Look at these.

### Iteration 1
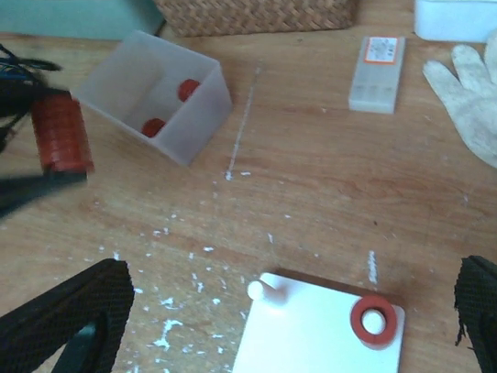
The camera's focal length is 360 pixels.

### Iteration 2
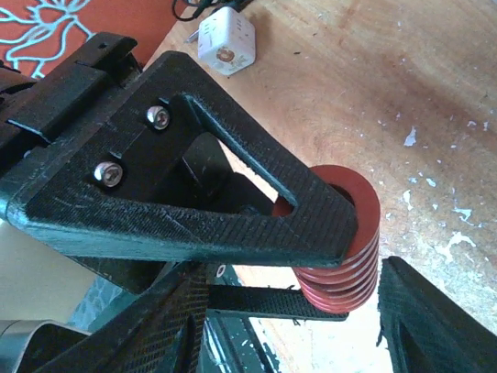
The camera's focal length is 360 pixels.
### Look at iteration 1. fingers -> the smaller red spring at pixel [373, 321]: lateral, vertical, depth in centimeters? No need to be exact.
Right: 5 centimeters / down: 12 centimeters / forward: 8 centimeters.


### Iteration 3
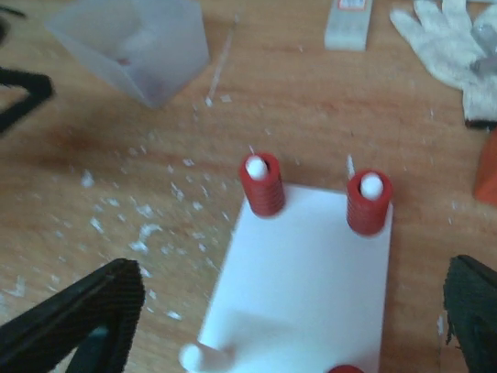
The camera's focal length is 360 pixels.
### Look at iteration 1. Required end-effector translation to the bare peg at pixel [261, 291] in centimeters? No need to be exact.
Left: 2 centimeters / down: 12 centimeters / forward: 10 centimeters.

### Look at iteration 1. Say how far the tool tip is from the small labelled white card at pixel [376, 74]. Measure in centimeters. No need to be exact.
Roughly 32 centimeters.

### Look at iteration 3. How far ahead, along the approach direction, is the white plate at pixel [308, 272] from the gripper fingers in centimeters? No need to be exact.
Roughly 12 centimeters.

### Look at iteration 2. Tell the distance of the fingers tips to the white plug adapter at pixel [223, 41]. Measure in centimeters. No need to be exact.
Roughly 38 centimeters.

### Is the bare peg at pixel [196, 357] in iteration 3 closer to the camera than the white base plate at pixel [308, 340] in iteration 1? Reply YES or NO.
YES.

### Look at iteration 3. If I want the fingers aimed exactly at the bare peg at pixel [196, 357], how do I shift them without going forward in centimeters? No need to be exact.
Left: 5 centimeters / down: 11 centimeters.

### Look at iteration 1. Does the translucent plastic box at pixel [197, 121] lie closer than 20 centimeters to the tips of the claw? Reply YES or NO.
NO.

